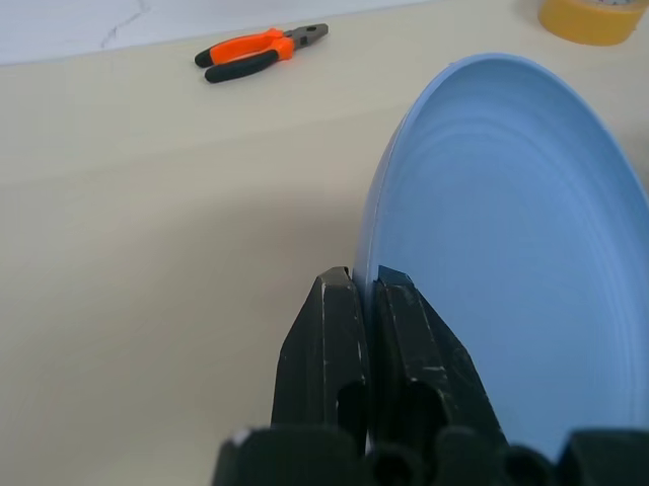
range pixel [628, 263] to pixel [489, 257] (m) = 0.098
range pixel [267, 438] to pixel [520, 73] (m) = 0.169
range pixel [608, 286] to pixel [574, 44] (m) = 0.379
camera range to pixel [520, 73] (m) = 0.161
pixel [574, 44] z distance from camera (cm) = 44.1
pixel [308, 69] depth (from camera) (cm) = 39.4
